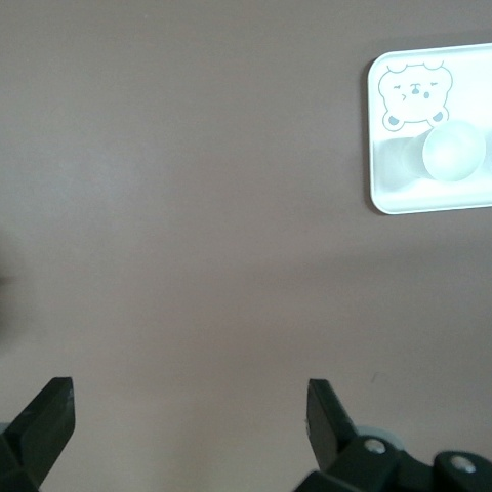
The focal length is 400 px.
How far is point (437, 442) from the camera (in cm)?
63.3
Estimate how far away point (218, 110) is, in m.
0.559
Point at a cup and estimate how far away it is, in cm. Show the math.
Position in the image: (445, 154)
Edge pixels: (432, 128), (458, 180)
Size in the image = √((458 - 432)² + (180 - 128)²) = 58 px
True size ≈ 7.3 cm
Depth = focal length × true size / size in the image = 400 × 7.3 / 58 = 50.3 cm
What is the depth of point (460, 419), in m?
0.626
